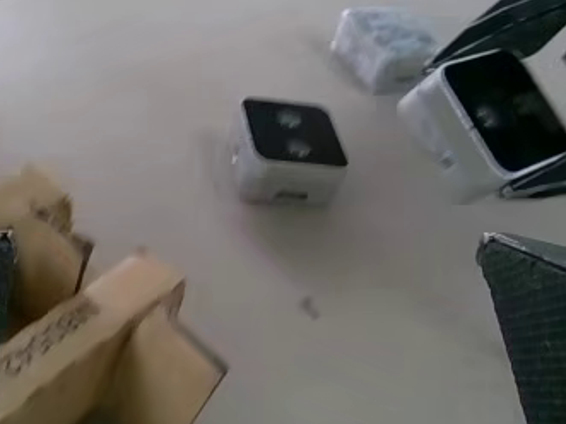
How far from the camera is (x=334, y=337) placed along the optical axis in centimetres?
22.6

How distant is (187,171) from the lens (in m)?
0.259

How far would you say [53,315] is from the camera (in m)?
0.163

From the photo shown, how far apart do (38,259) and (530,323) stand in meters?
0.132

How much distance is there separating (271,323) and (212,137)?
0.091 m

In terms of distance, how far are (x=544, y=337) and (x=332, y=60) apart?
0.274m

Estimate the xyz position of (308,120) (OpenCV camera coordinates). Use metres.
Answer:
(0.009, -0.036, 0.271)

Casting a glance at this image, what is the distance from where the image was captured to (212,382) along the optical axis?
6.28 inches

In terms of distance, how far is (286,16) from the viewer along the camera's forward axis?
36.6 cm

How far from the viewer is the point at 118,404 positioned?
0.174m

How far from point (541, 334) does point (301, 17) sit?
11.96 inches

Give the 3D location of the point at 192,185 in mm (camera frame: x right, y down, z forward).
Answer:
(-35, -10, 256)

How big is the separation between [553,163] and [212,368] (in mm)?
144

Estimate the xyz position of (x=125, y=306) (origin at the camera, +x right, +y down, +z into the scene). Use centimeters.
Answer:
(-4.0, 2.4, 16.8)

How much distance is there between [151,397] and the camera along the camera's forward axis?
0.539ft

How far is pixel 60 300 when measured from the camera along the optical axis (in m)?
0.178

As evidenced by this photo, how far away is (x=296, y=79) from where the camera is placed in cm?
32.7
